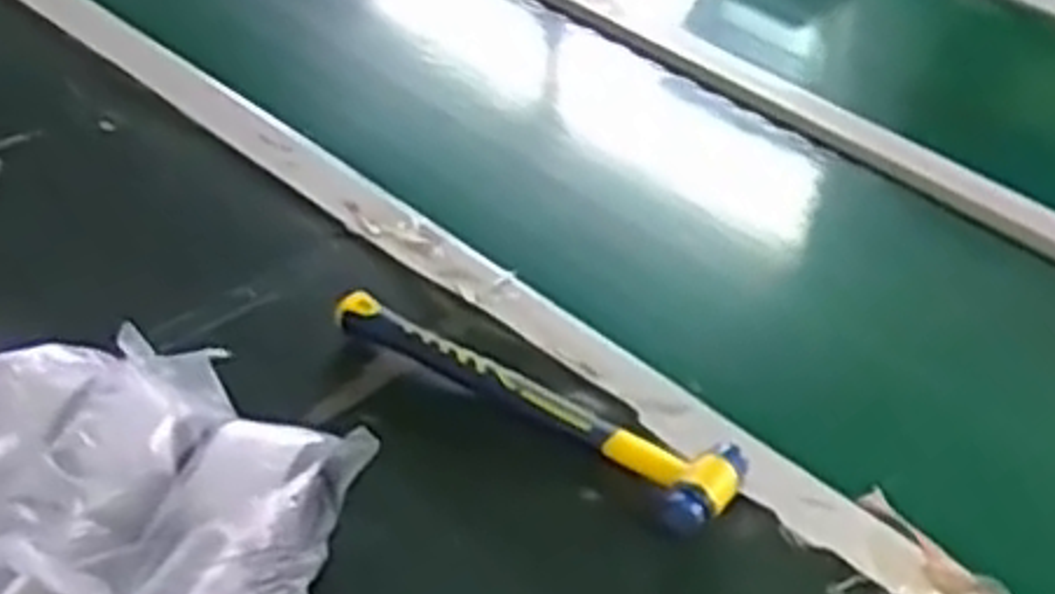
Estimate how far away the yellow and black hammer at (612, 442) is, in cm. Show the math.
Edge pixels: (338, 323), (740, 494)
Real size across the view ≈ 23.6 cm
Apparent size = √((740 − 338)² + (494 − 323)²) = 437 px
Focal length ≈ 1350 px
Distance from the camera = focal length × real size ÷ apparent size = 1350 × 23.6 ÷ 437 = 72.9 cm
